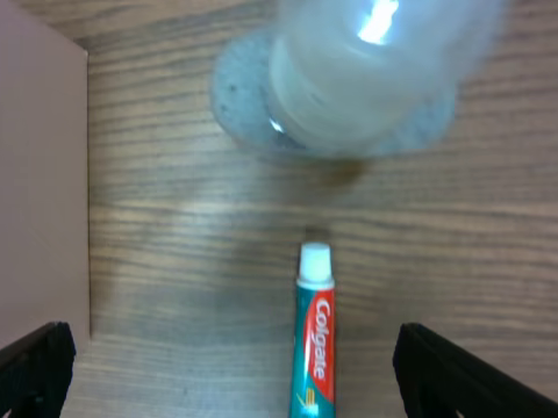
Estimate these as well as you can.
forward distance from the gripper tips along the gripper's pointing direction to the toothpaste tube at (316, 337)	9.0 centimeters
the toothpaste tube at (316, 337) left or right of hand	right
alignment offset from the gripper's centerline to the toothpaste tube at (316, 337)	4.9 centimeters to the right; 8.2 centimeters down
